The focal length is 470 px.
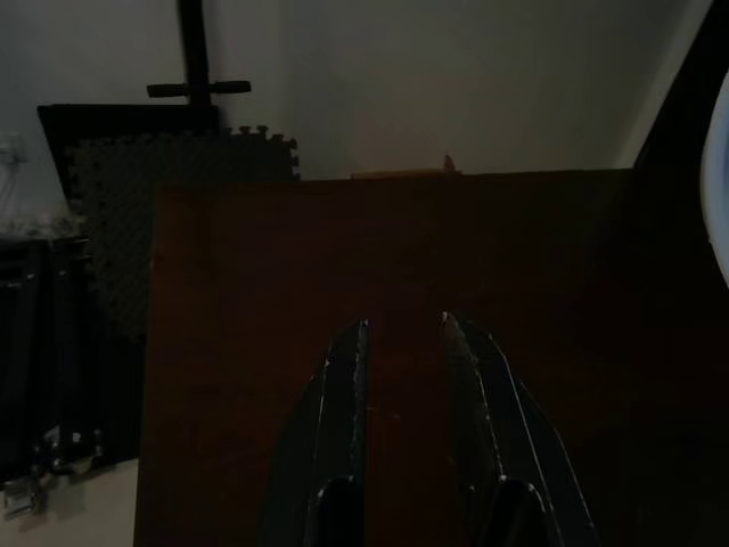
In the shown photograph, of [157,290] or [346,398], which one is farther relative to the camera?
[157,290]

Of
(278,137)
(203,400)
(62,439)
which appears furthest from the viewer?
(278,137)

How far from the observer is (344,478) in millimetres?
67

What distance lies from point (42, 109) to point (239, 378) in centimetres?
109.4

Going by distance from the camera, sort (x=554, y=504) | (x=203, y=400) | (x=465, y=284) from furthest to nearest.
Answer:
(x=465, y=284)
(x=203, y=400)
(x=554, y=504)

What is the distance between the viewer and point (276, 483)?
0.067 metres

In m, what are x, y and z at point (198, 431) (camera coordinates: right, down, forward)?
(-0.102, 0.096, 0.278)

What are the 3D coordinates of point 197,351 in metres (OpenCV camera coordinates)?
(-0.120, 0.056, 0.327)

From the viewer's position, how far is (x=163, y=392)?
301 millimetres

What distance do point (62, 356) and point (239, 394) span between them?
2.627 ft

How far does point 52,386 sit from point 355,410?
1.010 m

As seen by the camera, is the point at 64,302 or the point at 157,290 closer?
the point at 157,290

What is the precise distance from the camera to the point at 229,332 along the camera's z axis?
0.344 meters

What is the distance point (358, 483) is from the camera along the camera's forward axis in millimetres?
68

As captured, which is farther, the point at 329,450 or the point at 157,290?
the point at 157,290

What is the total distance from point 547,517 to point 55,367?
1063mm

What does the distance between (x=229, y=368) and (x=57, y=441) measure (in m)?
0.677

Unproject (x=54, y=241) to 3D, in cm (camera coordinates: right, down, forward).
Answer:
(-76.6, -7.7, 112.1)

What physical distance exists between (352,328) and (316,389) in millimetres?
24

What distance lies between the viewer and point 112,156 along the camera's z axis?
101.2cm

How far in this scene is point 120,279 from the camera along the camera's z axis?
3.432 ft

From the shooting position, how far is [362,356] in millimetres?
95

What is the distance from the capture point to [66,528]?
76.6cm
